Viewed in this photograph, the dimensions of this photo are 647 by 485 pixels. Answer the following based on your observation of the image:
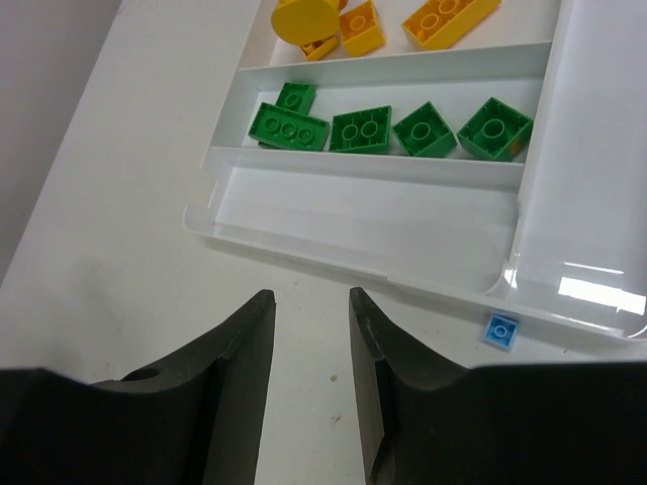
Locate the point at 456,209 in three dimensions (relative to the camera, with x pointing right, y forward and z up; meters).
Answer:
(0.087, 0.266, 0.024)

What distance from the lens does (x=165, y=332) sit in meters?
0.37

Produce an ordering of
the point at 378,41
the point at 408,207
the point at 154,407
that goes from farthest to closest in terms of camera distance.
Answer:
the point at 378,41 → the point at 408,207 → the point at 154,407

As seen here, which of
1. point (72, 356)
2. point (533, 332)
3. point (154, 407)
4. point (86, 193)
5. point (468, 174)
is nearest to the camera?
point (154, 407)

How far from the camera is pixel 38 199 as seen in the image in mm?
568

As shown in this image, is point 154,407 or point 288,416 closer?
point 154,407

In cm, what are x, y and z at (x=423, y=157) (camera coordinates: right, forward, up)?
(6.5, 26.7, 5.9)

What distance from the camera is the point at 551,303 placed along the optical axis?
0.23m

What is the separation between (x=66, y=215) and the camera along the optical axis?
1.697 ft

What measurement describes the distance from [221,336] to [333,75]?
0.29m

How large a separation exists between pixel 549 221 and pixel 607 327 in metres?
0.07

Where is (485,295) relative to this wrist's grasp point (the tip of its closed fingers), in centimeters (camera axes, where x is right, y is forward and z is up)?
(9.4, 7.1, -0.9)

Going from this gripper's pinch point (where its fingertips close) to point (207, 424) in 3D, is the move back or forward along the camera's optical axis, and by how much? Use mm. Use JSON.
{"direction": "back", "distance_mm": 84}

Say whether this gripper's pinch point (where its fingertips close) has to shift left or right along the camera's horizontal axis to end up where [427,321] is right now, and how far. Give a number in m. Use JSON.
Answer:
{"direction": "right", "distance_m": 0.071}

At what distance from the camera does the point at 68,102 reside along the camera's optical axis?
638 millimetres

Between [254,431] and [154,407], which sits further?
[254,431]

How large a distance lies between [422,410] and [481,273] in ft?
0.72

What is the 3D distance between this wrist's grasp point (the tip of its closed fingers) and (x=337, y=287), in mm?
150

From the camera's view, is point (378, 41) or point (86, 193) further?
point (86, 193)

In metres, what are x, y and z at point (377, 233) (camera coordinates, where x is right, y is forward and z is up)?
(0.038, 0.290, 0.008)

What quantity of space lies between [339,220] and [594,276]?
169 millimetres

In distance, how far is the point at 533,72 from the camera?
0.26m

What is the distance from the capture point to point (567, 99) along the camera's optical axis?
9.85 inches

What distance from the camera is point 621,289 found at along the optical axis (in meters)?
0.21

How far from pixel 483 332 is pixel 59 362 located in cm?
44.7

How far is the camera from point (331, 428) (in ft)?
0.89

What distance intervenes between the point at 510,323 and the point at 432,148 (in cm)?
12.0
